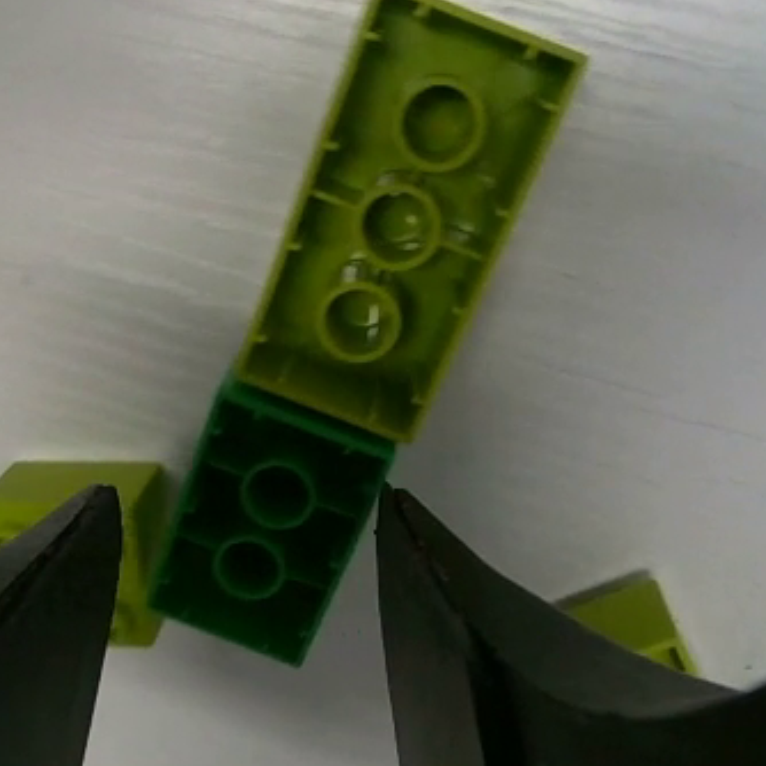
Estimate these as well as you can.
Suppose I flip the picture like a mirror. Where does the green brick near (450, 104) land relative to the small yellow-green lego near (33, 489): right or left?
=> left
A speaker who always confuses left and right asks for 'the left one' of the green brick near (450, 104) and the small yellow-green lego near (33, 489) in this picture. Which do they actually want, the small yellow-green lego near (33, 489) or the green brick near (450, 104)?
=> the green brick
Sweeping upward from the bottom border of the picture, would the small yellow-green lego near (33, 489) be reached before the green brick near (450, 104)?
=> yes
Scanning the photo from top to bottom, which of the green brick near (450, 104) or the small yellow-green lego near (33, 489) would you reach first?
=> the green brick
